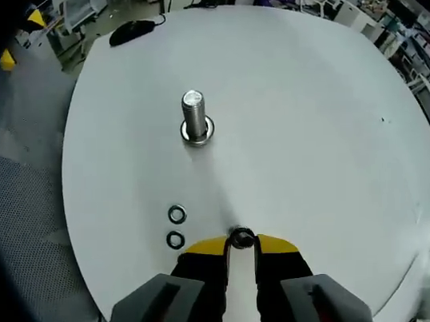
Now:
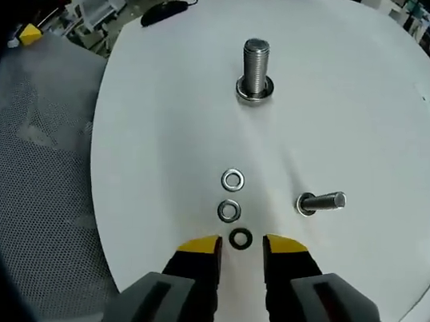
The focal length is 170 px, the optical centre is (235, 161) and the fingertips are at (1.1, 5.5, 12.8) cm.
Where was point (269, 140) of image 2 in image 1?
[209, 179]
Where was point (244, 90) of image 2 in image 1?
[187, 133]
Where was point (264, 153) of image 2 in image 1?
[204, 190]
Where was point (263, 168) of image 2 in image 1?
[202, 204]
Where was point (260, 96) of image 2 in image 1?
[201, 139]
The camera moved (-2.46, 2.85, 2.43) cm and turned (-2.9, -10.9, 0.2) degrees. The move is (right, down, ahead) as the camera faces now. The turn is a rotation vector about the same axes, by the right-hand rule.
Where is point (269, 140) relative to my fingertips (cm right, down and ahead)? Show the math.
Match in image 1: (209, 179)
Lens distortion: small
Without the rotation = (209, 179) rotated by (2.9, 10.9, -0.2) degrees = (242, 170)
Parallax in y = 170 − 140 = 30 px
Pixels from centre = 170 − 161 = 9 px
Depth = (focal length × move down − pixels from centre × move ahead) / parallax = (170 × 2.85 − 9 × 2.43) / 30 = (484.5 − 21.87) / 30 = 462.63 / 30 = 15.4 cm
Right of the camera ≈ 3.2 cm
Down from the camera ≈ -2.0 cm
Offset = (right, down, depth) − fingertips = (3.2, -2.0, 15.4) − (1.1, 5.5, 12.8) = (2.1, -7.5, 2.6) cm
Would the fingertips close on that exact spot? no
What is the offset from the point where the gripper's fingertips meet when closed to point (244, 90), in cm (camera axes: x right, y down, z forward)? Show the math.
Match in image 1: (187, 133)
Lens distortion: too large to triangulate
Depth by eye ≈ 14.8 cm
Right of the camera ≈ 0.9 cm
Down from the camera ≈ -6.6 cm
Offset = (right, down, depth) − fingertips = (0.9, -6.6, 14.8) − (1.1, 5.5, 12.8) = (-0.2, -12.1, 2.0) cm
Would the fingertips close on that exact spot? no
